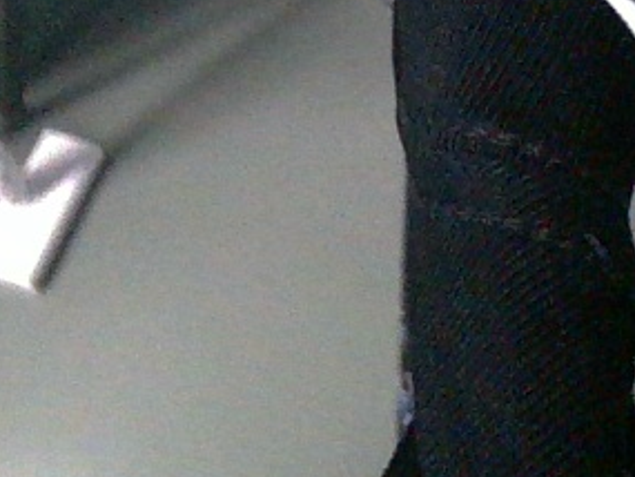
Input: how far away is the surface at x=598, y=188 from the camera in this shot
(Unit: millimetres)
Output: approximately 72 millimetres
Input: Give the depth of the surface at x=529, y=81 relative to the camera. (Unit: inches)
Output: approximately 2.8 inches
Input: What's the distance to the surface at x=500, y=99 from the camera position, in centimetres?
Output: approximately 7.2 centimetres
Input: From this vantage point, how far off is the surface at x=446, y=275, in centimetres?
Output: approximately 7.3 centimetres
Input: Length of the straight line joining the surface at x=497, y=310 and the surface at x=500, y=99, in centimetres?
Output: approximately 1.7 centimetres
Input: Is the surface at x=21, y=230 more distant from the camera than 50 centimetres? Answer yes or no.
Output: yes
